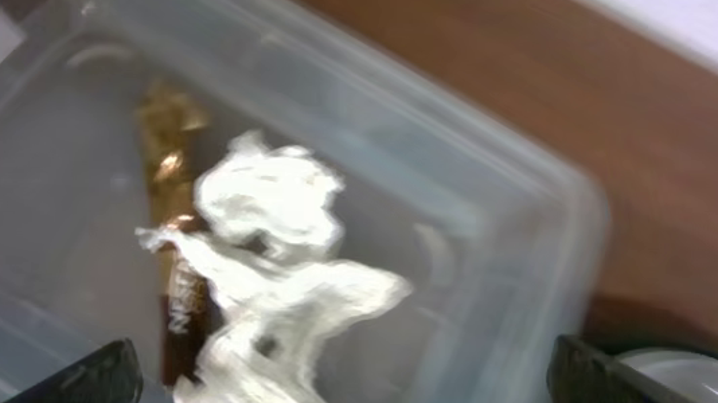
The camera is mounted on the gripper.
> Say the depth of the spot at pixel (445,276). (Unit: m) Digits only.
0.273
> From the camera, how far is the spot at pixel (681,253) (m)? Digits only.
0.309
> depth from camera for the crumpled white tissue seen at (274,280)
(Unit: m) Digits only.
0.226
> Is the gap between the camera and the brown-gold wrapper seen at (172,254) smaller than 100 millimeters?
No
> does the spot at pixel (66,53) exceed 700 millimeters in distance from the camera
No
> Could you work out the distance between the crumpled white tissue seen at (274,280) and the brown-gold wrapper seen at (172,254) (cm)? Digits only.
5.3
